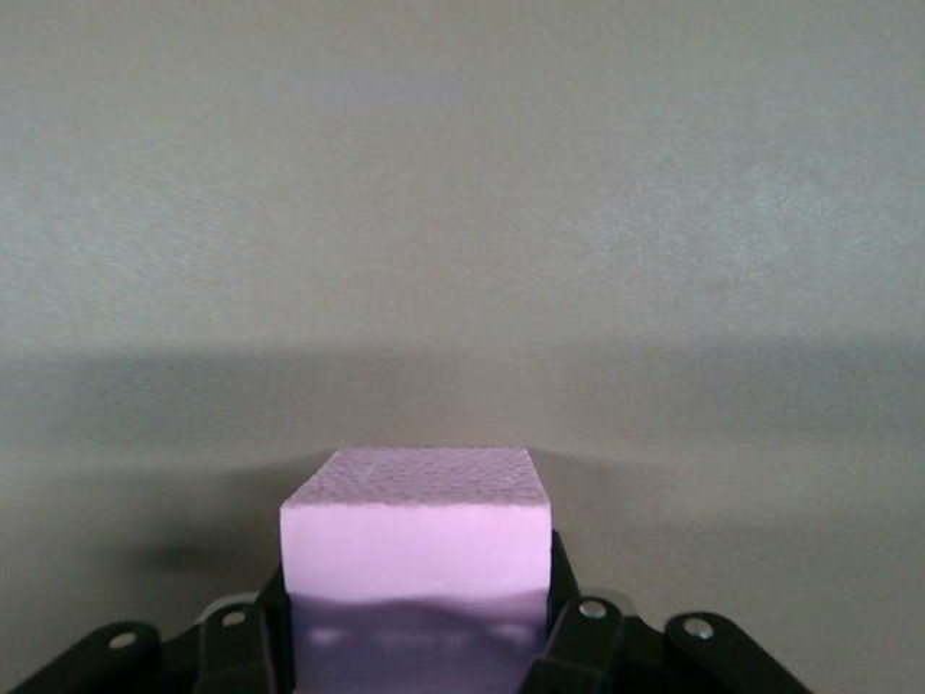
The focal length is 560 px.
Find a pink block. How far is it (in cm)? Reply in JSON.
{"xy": [415, 548], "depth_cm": 12.0}
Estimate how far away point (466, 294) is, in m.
0.18
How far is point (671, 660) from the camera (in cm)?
10.3
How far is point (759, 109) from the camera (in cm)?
17.0
